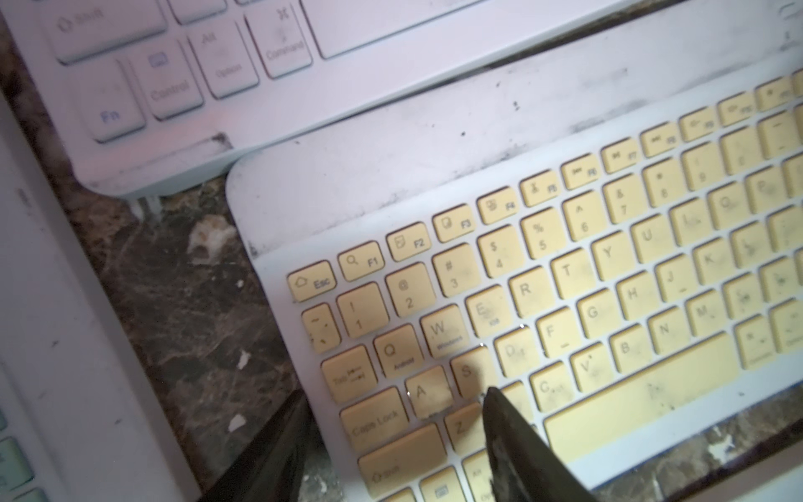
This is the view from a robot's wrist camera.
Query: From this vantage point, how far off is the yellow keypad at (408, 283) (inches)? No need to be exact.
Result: Its depth is about 4 in.
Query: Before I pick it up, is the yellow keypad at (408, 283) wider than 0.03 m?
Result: no
